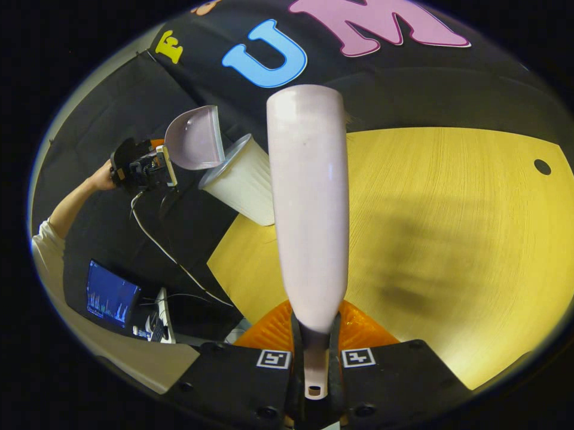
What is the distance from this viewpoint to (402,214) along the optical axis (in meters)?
0.27

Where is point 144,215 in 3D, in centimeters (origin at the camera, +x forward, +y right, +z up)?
(83.4, -74.6, 2.2)

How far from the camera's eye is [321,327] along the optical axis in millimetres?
100

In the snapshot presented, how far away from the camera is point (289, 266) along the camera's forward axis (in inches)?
3.93

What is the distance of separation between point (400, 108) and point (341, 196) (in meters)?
0.47

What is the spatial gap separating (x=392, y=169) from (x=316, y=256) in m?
0.34

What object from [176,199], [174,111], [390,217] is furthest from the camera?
[176,199]

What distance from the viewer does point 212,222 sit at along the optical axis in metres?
1.05

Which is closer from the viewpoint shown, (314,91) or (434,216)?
(314,91)

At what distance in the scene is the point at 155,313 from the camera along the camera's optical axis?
1.06 metres

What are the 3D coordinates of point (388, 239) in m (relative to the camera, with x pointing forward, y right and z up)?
(0.263, 0.151, -0.039)

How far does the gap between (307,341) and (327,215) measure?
0.09m

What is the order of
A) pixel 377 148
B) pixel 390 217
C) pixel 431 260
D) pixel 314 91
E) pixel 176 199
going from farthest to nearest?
pixel 176 199 → pixel 377 148 → pixel 390 217 → pixel 431 260 → pixel 314 91

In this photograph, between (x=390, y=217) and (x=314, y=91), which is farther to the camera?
(x=390, y=217)

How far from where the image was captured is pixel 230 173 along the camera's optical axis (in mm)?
387

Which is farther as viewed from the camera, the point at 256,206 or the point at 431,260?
the point at 256,206

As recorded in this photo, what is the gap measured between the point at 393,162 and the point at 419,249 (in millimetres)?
219

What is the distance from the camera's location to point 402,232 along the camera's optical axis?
25.3 centimetres

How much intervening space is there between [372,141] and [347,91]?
0.18 m

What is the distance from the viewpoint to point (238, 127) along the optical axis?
73.1 centimetres

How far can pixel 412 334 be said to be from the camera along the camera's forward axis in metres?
0.15

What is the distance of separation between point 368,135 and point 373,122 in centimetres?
5.2

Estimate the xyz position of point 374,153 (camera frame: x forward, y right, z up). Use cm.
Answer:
(40.7, 19.9, 16.9)
